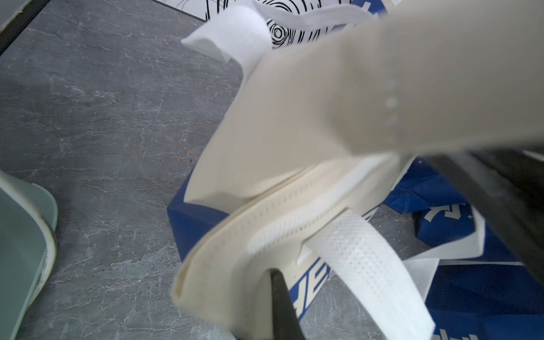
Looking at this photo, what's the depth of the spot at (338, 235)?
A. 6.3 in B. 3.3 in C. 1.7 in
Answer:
B. 3.3 in
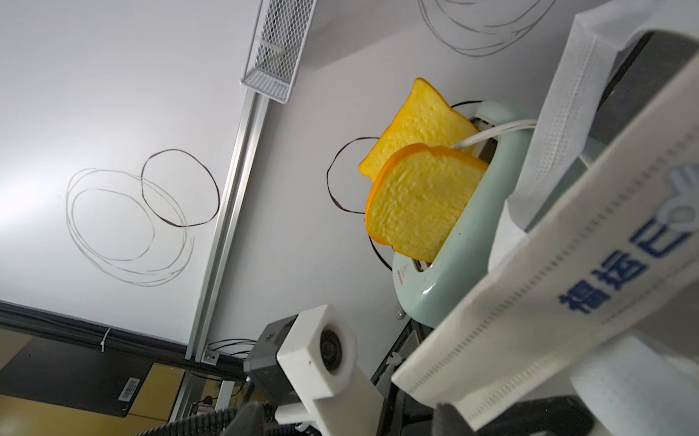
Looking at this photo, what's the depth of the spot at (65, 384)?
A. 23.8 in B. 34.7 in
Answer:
A. 23.8 in
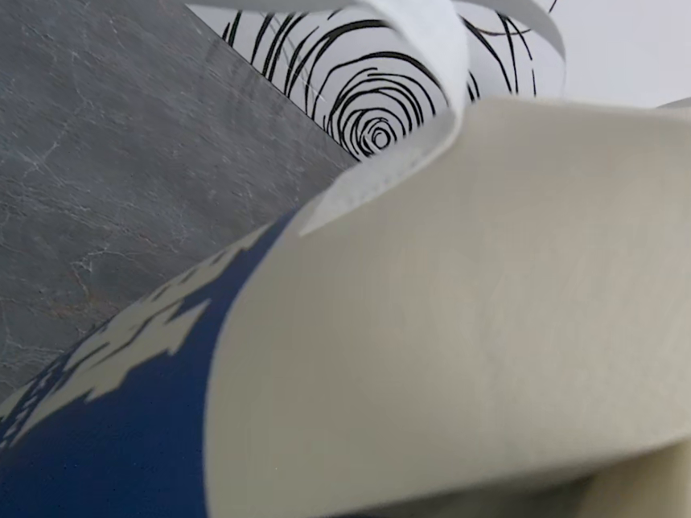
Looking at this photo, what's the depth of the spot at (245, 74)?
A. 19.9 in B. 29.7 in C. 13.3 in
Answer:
A. 19.9 in
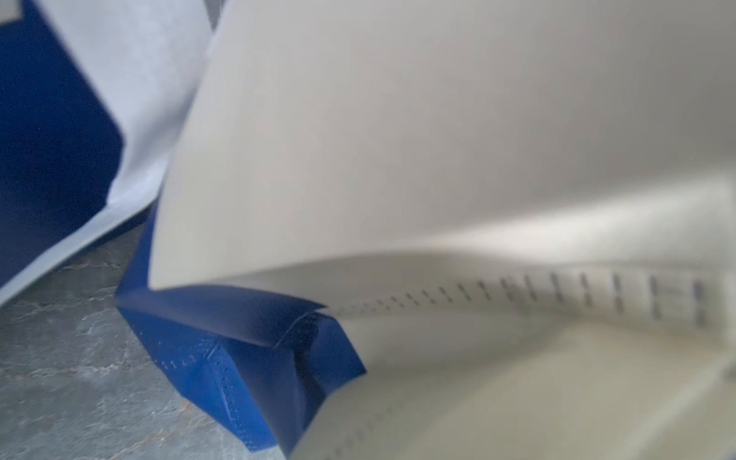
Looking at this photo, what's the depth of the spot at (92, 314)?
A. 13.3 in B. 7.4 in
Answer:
B. 7.4 in
